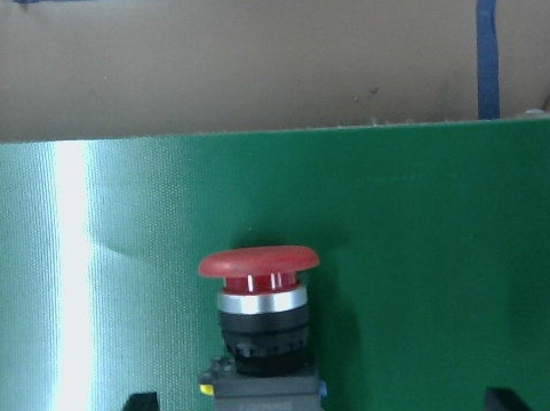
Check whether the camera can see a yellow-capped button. No.
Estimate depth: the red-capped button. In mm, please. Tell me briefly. Somewhere near 173 millimeters.
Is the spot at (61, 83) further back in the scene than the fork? I don't see a fork.
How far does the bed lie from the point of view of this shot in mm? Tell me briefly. There isn't a bed in this view.
